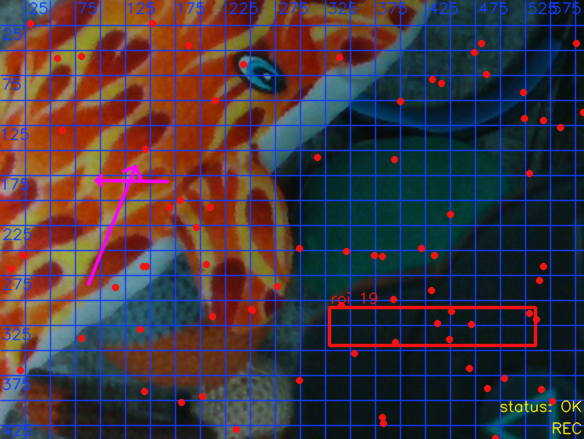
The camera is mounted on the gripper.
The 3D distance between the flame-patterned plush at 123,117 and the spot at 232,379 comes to 13.4 centimetres.
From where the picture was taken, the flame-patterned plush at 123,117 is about 35.6 centimetres away.
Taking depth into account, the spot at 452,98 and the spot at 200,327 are 14.3 centimetres apart.
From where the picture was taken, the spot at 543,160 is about 47.9 centimetres away.
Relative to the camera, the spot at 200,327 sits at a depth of 41.2 centimetres.
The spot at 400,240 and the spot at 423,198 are 1.8 centimetres apart.
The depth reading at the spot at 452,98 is 46.8 centimetres.
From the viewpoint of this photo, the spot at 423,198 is 41.9 centimetres away.
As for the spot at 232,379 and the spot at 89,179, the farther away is the spot at 232,379.
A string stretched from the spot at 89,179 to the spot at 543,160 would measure 20.8 centimetres.
